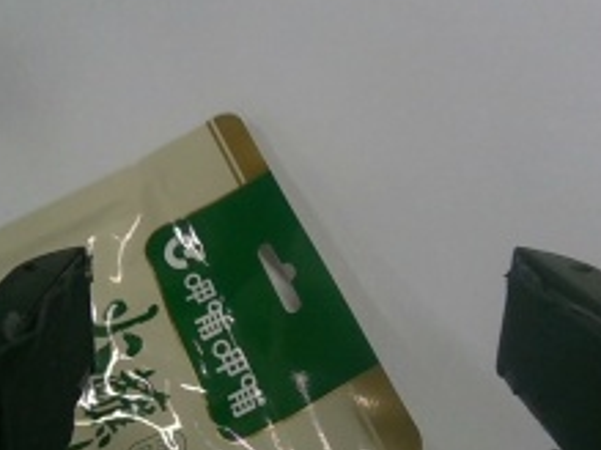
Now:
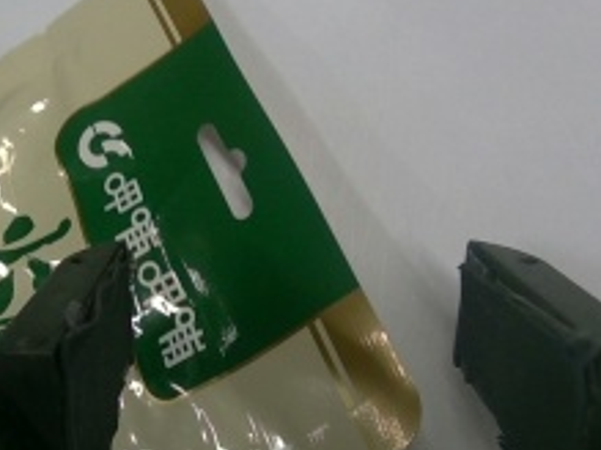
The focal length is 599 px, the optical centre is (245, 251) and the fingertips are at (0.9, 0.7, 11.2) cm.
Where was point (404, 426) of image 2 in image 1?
out of view
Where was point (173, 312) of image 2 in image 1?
[238, 377]
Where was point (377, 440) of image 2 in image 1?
out of view
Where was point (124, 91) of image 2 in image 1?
[200, 215]
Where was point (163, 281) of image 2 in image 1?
[232, 354]
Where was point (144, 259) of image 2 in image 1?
[217, 337]
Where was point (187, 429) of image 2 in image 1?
out of view
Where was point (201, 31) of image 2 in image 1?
[261, 176]
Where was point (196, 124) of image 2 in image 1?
[256, 243]
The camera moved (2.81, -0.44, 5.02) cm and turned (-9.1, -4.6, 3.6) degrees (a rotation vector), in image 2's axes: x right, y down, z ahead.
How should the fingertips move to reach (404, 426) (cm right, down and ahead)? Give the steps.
Match in image 1: out of view, so can't triangulate
Depth ≈ 9.7 cm
Right of the camera = (x - centre x) · depth / focal length = (404 - 245) · 9.7 / 599 = 2.6 cm
Down from the camera = (y - centre y) · depth / focal length = (426 - 251) · 9.7 / 599 = 2.8 cm
Offset = (right, down, depth) - fingertips = (2.6, 2.8, 9.7) - (0.9, 0.7, 11.2) = (1.7, 2.1, -1.5) cm
Between the fingers? maybe
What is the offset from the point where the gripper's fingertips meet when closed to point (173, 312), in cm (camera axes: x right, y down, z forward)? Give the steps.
Match in image 1: (238, 377)
Lens distortion: small
Corrected for the turn = (238, 377) rotated by (9.1, 4.6, -3.6) degrees = (291, 279)
Shift in x = 291 - 173 = 118 px
Pixels from centre = 291 - 245 = 46 px
Depth = (focal length · move right - pixels from centre · move ahead) / shift = (599 · 2.81 - 46 · 5.02) / 118 = (1683.19 - 230.92) / 118 = 1452.27 / 118 = 12.3 cm
Right of the camera = (x - centre x) · depth / focal length = (173 - 245) · 12.3 / 599 = -1.5 cm
Down from the camera = (y - centre y) · depth / focal length = (312 - 251) · 12.3 / 599 = 1.3 cm
Offset = (right, down, depth) - fingertips = (-1.5, 1.3, 12.3) - (0.9, 0.7, 11.2) = (-2.4, 0.6, 1.1) cm
Between the fingers? maybe
